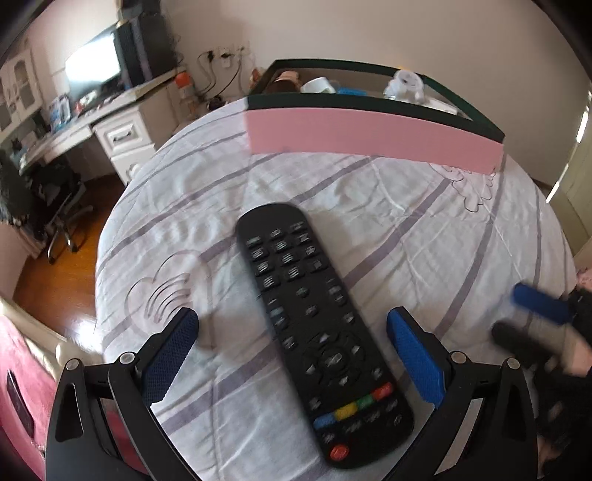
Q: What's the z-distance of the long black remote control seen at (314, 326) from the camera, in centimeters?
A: 9.8 centimeters
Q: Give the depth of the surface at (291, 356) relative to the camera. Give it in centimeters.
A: 9.1 centimeters
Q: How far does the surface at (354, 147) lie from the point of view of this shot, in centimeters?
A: 19.3 centimeters
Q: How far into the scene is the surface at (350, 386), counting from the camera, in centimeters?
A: 8.0 centimeters
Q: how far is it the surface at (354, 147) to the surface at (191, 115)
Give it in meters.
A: 1.075 meters
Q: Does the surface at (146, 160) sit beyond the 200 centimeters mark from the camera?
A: no
